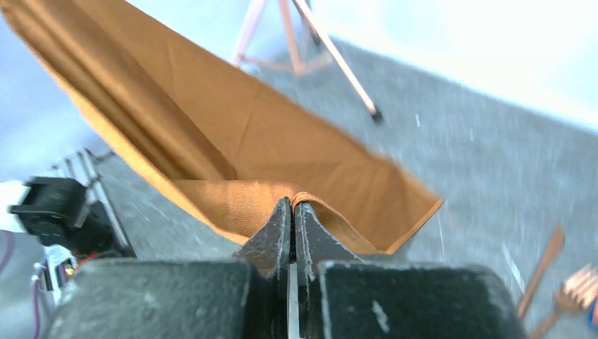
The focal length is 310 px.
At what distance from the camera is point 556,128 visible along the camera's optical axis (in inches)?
20.18

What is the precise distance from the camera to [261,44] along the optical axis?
35.67 inches

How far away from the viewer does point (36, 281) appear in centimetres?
51.5

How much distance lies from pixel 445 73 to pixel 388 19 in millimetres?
196

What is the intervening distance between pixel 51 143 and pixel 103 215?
0.278 meters

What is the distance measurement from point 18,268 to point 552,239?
85.5 centimetres

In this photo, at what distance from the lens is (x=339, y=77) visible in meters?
0.726

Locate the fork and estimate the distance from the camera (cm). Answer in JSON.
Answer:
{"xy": [575, 284], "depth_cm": 36.1}

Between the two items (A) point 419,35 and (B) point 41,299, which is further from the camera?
(A) point 419,35

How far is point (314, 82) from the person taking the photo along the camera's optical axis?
0.731 meters

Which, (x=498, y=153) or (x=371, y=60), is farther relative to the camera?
(x=371, y=60)

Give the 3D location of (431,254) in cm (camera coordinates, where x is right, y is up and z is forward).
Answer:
(18.4, -11.5, 41.7)

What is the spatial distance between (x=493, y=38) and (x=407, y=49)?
0.197m

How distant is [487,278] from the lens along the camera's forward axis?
3.3cm

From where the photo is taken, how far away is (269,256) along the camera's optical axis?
0.080 m

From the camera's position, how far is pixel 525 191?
0.450 metres

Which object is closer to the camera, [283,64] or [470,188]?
[470,188]

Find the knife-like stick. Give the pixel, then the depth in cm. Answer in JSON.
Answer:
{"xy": [541, 268], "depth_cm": 37.9}

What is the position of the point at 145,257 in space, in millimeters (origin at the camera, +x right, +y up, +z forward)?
(-254, -145, 506)
